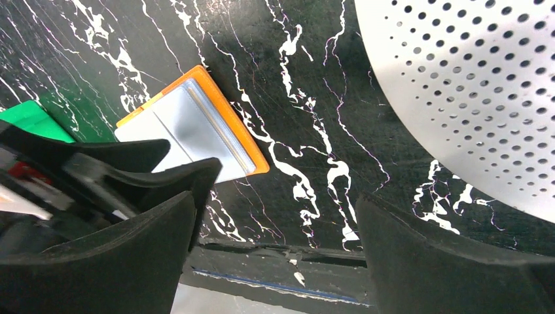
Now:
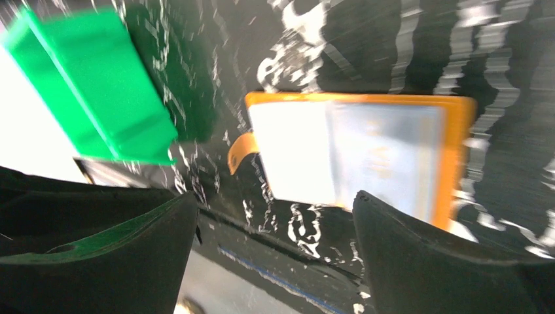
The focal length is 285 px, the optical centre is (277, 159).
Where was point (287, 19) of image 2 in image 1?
[113, 62]
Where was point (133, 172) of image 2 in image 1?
hidden
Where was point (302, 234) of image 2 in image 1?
[224, 225]
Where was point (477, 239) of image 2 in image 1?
[302, 170]
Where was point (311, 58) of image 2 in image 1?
[140, 81]
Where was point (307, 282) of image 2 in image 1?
[258, 271]
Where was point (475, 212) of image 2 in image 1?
[286, 149]
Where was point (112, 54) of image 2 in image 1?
[36, 131]
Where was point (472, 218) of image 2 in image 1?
[287, 154]
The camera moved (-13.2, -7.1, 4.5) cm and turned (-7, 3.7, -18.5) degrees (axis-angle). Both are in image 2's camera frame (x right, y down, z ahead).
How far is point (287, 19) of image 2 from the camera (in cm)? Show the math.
Match in image 1: (113, 62)
Lens distortion: small
Corrected for the turn = (113, 62) rotated by (7, -3.7, 18.5) degrees = (126, -39)
Parallax in x = 126 - 287 = -161 px
Pixels from centre = 126 - 277 = -151 px
Depth = (focal length * move right - pixels from centre * move ahead) / parallax = (285 * (-13.2) - (-151) * 4.5) / (-161) = (-3762 - (-679.5)) / (-161) = -3082.5 / (-161) = 19.1 cm
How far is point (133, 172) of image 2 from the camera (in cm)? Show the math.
Match in image 1: hidden, so can't triangulate
Estimated depth: about 51.0 cm
